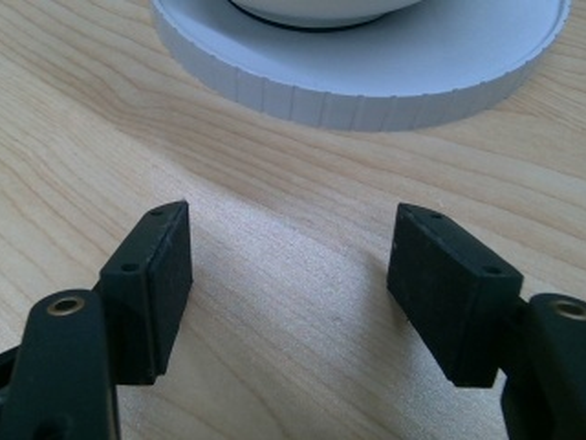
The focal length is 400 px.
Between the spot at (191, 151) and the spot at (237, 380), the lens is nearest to the spot at (237, 380).
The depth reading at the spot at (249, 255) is 4 inches.
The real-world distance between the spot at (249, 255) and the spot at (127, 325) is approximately 2 inches.
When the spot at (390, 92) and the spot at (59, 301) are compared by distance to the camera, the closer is the spot at (59, 301).
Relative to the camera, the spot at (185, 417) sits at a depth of 4 inches.
